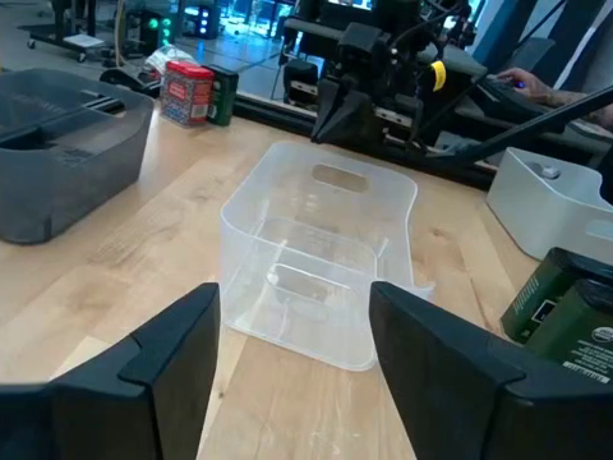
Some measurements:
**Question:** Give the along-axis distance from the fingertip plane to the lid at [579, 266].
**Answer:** Something like 175mm.

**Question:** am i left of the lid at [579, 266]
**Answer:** yep

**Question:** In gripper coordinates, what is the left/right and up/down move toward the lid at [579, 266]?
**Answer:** Move 226mm to the right and 68mm down.

